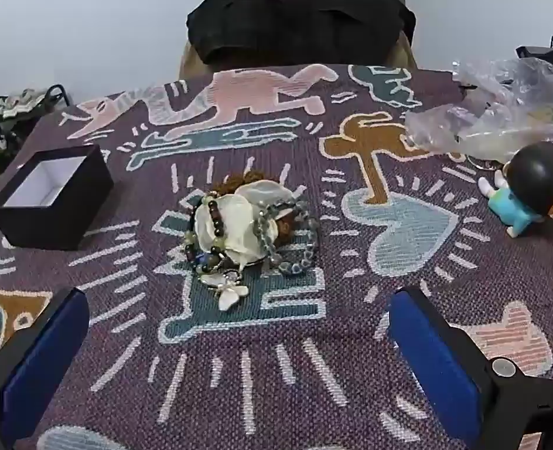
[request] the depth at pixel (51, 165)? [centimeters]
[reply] ~39 cm
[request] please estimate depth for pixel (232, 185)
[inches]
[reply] ~13 in
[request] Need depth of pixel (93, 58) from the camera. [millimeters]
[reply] ~1596 mm
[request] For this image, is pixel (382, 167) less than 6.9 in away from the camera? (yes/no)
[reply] no
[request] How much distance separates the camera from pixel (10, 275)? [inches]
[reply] ~12 in
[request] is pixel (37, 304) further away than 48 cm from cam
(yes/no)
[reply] no
